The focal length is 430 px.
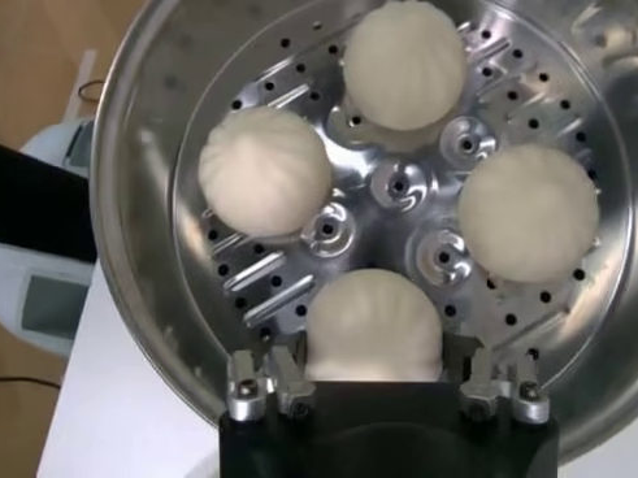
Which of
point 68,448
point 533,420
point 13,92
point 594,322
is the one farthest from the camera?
point 13,92

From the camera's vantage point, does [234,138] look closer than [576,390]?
No

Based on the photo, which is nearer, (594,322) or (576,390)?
(576,390)

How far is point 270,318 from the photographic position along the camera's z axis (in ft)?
0.841

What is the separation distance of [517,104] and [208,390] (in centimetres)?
23.7

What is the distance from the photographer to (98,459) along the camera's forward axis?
0.398 m

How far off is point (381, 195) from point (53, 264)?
0.952 metres

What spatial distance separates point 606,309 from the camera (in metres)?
0.226

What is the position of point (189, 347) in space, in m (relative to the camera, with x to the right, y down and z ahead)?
(-0.064, 0.054, 0.218)

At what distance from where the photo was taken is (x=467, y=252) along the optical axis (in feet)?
0.818

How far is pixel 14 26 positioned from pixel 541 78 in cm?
171.4

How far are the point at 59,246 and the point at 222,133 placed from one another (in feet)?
2.557

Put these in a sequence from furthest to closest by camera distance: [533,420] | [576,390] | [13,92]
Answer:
[13,92]
[576,390]
[533,420]

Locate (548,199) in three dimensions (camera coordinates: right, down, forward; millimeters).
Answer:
(114, -20, 204)

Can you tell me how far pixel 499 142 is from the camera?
0.256 metres

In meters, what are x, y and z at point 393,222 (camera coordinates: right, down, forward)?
(0.045, -0.010, 0.259)

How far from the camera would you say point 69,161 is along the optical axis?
3.441 feet

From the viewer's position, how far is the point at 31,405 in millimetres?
1195

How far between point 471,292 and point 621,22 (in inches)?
6.40

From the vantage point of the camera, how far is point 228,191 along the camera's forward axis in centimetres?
23.7

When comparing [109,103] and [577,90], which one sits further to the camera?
[577,90]

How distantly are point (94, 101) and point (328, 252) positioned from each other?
4.469 ft

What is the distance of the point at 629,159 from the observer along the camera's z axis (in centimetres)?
21.8
